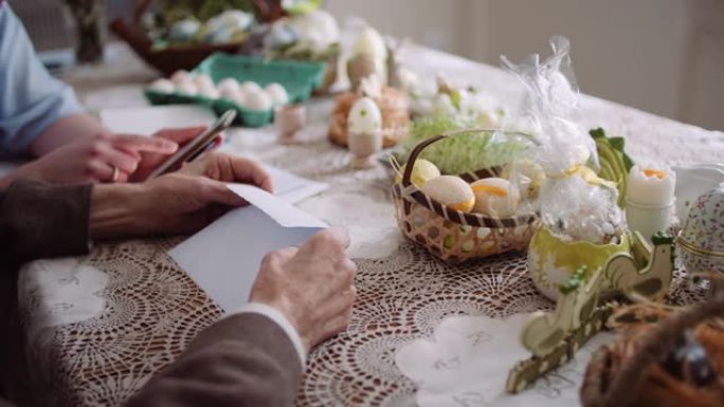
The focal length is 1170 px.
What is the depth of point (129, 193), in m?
1.230
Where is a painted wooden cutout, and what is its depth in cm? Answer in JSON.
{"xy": [586, 307], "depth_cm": 97.4}
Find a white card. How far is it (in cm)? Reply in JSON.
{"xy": [242, 244], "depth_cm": 115.5}
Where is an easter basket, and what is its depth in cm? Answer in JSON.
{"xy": [456, 223], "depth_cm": 111.1}
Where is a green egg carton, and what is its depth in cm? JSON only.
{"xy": [250, 72], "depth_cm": 183.6}
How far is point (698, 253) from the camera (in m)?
1.042
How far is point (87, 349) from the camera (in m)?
1.027
